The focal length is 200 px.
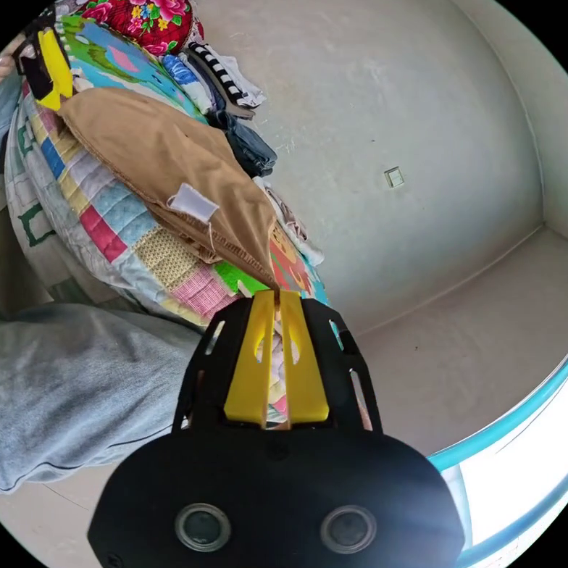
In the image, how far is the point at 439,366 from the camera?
4.486 feet

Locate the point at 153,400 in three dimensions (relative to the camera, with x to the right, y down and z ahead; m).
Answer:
(-0.162, 0.142, 0.194)

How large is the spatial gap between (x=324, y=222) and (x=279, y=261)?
108.6cm

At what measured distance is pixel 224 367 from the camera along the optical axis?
0.07m

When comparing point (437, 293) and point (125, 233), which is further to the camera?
point (437, 293)

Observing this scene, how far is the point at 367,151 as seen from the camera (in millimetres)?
1274

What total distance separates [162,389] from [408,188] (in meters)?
1.89

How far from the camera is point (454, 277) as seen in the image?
70.12 inches

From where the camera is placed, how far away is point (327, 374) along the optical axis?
0.07 meters

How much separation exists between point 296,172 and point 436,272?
1.68m

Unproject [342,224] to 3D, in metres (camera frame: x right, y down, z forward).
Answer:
(0.474, -0.482, 1.581)

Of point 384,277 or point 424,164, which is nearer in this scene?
point 424,164

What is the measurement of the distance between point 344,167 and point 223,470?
65.82 inches

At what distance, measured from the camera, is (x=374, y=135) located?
1.20m

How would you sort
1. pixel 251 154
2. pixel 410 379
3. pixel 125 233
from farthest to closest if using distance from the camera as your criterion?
1. pixel 410 379
2. pixel 251 154
3. pixel 125 233

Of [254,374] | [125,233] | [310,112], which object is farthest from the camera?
[310,112]

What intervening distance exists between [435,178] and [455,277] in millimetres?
1123

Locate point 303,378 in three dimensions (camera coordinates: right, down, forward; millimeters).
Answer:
(7, 34, 69)

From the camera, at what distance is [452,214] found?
144.4cm

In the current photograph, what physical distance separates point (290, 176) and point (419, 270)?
1495 mm

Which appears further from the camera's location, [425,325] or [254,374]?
[425,325]

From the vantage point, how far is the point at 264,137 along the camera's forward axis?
1.26m

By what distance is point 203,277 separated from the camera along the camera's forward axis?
13.00 inches
